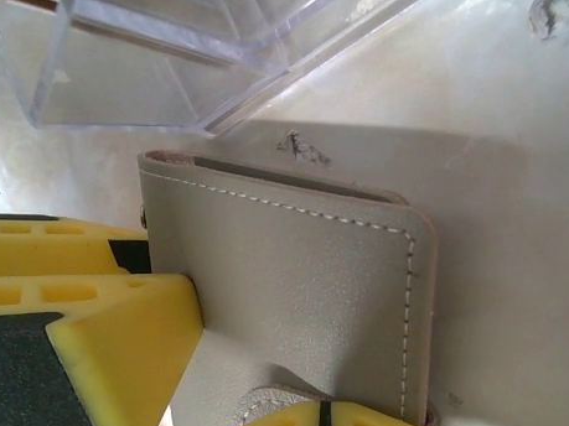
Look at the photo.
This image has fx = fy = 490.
distance camera the surface at 336,286
a: 8.5 cm
b: 5.4 cm
Answer:
a
If I'm looking through this camera, how far away is the surface at 512,284?
a: 7.9 cm
b: 13.6 cm
Answer:
a
In three-dimensional space, how far apart are the surface at 448,126 and the surface at 288,98?
a: 14.3 cm
b: 3.5 cm
c: 7.1 cm
Answer:
b
depth from camera for the surface at 448,126
a: 8.0 cm
b: 11.8 cm
Answer:
a
Which of the surface at 501,131 and the surface at 288,98 is at the greater distance from the camera?
a: the surface at 501,131
b: the surface at 288,98
Answer:
b
depth from camera for the surface at 88,327
a: 4.9 cm
b: 8.6 cm
Answer:
b
Distance of the surface at 512,284 relative to the surface at 336,286?
a: 3.0 cm
b: 8.5 cm
c: 14.3 cm
d: 5.1 cm
Answer:
a
